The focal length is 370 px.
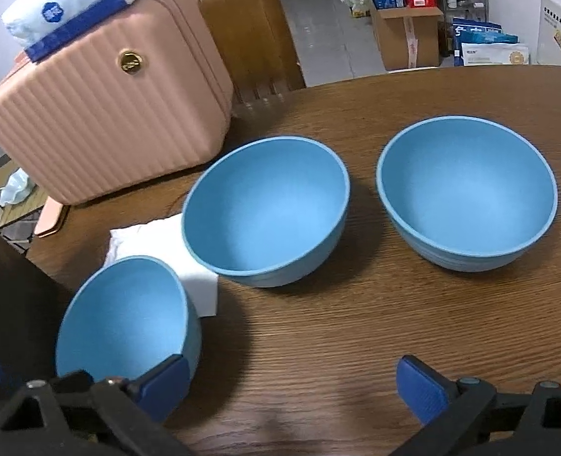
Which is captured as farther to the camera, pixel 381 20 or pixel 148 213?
pixel 381 20

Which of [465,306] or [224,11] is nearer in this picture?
[465,306]

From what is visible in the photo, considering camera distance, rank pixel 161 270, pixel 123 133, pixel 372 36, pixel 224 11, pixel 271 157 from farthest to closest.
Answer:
1. pixel 372 36
2. pixel 224 11
3. pixel 123 133
4. pixel 271 157
5. pixel 161 270

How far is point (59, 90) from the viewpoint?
1.128ft

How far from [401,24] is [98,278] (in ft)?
5.81

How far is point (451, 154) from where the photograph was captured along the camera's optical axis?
0.32 meters

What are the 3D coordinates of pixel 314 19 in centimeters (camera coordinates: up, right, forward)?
(160.4, 23.8, 246.5)

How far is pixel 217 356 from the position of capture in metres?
0.31

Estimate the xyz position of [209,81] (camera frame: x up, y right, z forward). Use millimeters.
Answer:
(177, -85, 412)

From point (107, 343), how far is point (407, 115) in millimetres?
426

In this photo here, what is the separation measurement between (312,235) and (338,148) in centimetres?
13.1

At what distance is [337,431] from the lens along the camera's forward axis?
9.60 inches

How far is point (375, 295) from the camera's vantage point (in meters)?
0.30

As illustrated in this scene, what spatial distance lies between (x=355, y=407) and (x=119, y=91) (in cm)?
38.7

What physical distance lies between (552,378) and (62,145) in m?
0.58

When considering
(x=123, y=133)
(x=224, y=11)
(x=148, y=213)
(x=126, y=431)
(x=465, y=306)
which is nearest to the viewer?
(x=126, y=431)

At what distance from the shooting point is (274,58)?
611mm

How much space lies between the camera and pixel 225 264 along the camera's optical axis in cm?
33.1

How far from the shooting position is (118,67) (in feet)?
1.09

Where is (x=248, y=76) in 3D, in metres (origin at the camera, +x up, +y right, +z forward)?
(0.280, -0.060, 0.634)

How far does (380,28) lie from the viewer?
158.3 cm

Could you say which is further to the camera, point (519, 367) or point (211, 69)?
point (211, 69)

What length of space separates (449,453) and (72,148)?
493 mm
